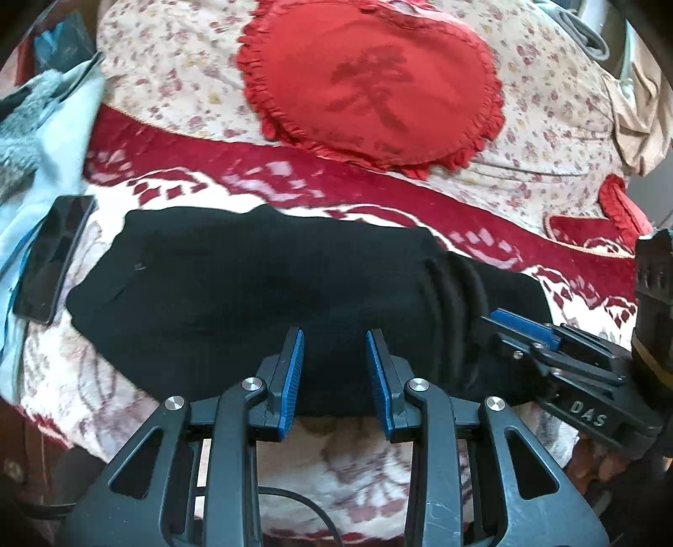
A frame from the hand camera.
camera range to the round red frilled cushion at (370, 84) - 10.8 inches
point (185, 269) depth (from camera) - 5.7 inches
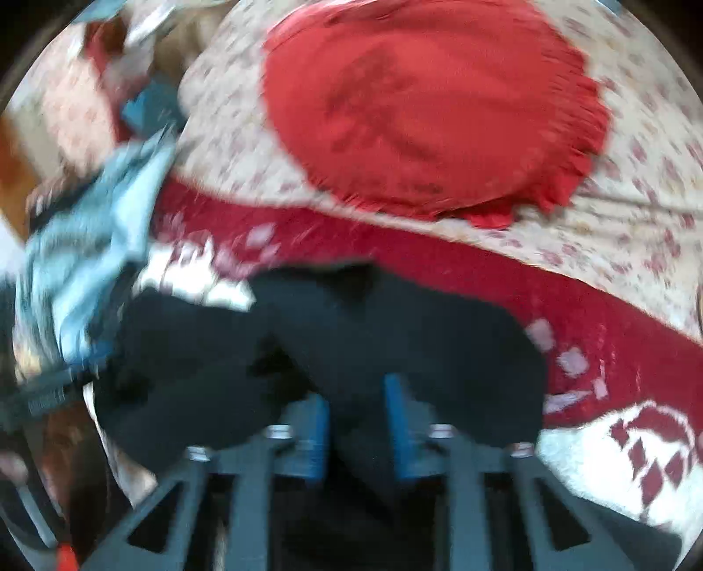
camera range to point (186, 217) - 14.7 inches
point (366, 197) depth (from camera) - 12.0 inches
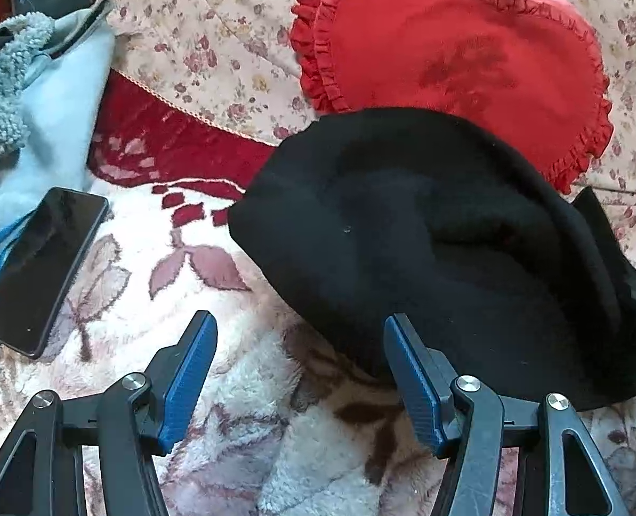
camera range to point (360, 493) - 5.8 inches
the fleecy blanket at (281, 451) depth (from camera) - 6.3 inches
